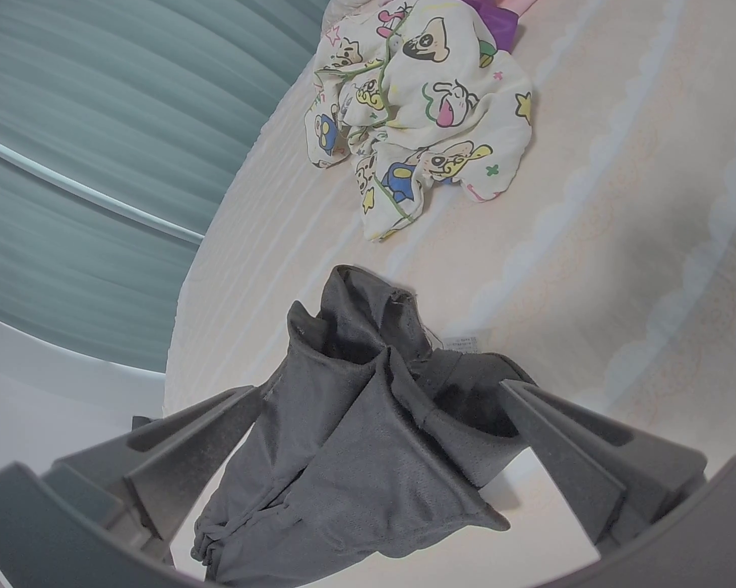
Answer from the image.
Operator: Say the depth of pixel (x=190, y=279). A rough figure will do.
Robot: 1.12 m
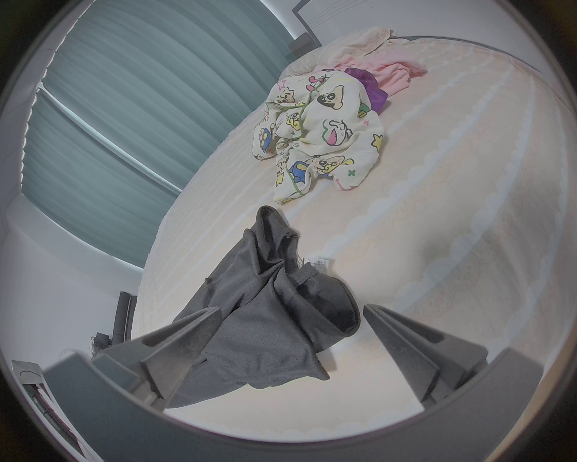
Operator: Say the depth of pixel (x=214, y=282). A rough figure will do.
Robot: 0.21 m
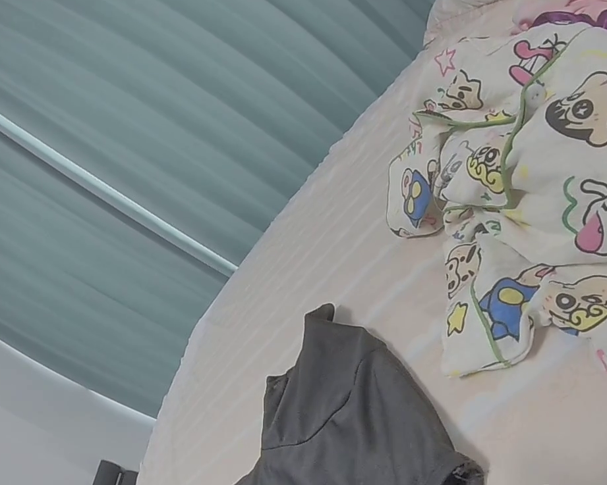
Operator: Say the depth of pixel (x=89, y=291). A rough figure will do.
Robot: 1.89 m
